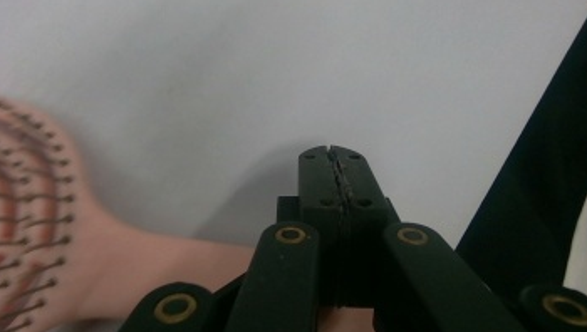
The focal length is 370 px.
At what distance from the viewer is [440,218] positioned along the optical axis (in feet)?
0.415

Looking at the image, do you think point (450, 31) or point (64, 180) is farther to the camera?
point (450, 31)

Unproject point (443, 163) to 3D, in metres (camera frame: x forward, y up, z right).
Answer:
(0.130, 0.001, 0.054)

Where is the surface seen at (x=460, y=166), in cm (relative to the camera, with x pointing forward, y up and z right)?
(13.0, 0.0, 6.0)

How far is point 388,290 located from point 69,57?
116 mm

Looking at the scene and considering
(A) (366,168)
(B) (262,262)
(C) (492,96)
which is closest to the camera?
(B) (262,262)

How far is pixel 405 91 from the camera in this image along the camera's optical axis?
0.131 metres

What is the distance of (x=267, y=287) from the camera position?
5.8 centimetres

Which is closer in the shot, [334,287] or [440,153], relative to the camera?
[334,287]

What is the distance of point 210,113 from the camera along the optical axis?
0.393 ft

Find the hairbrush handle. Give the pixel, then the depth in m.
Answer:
(150,269), 0.110 m

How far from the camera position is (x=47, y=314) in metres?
0.104

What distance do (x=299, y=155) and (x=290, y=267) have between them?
5.8cm

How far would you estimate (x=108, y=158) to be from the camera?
0.113 meters

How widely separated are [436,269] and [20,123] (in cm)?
12.1

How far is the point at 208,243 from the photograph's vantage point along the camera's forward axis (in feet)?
0.344

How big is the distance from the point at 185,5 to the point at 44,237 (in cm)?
8.5

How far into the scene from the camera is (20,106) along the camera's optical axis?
0.111 metres
